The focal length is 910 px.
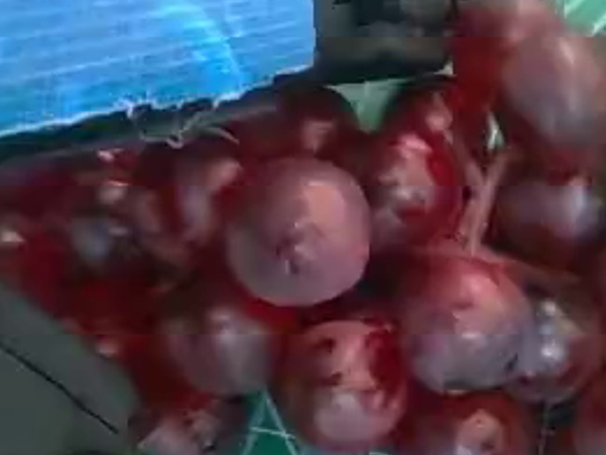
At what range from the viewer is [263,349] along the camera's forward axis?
4.34 inches

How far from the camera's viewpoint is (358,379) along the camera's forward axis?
107 mm

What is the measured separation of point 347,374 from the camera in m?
0.107

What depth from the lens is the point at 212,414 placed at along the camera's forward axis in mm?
115

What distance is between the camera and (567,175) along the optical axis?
116mm

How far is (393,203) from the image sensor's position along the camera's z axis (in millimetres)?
111

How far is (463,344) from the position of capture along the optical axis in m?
0.105

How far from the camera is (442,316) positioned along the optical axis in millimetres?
106
